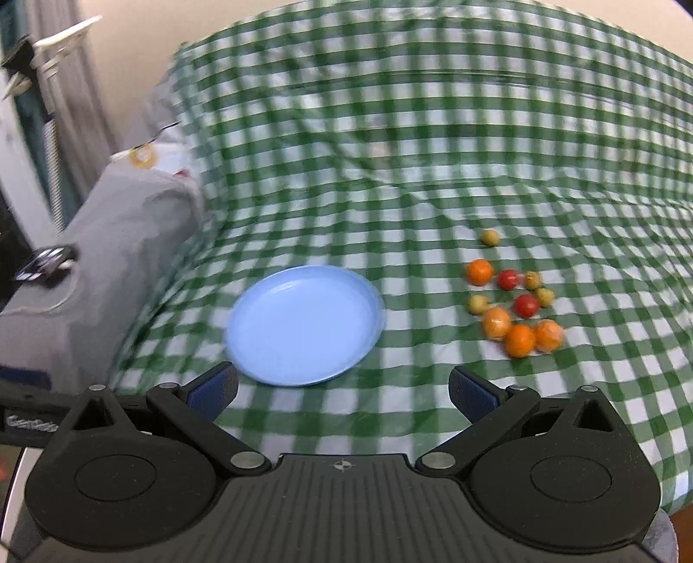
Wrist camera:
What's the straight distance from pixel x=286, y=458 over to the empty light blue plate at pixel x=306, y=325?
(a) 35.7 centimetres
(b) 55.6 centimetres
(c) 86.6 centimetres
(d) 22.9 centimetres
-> (a) 35.7 centimetres
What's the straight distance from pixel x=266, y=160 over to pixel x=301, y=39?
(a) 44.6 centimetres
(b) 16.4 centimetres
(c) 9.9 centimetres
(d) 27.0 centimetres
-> (d) 27.0 centimetres
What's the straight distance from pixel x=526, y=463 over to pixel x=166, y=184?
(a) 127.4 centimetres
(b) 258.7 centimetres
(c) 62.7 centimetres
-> (c) 62.7 centimetres
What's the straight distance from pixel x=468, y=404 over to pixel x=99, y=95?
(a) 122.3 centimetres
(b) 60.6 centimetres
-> (a) 122.3 centimetres
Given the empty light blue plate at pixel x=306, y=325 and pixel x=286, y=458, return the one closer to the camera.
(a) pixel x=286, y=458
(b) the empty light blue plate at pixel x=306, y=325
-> (a) pixel x=286, y=458
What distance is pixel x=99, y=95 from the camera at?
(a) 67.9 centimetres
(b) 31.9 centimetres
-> (a) 67.9 centimetres
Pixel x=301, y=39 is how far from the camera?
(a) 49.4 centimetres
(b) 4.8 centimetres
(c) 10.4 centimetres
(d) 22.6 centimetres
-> (a) 49.4 centimetres
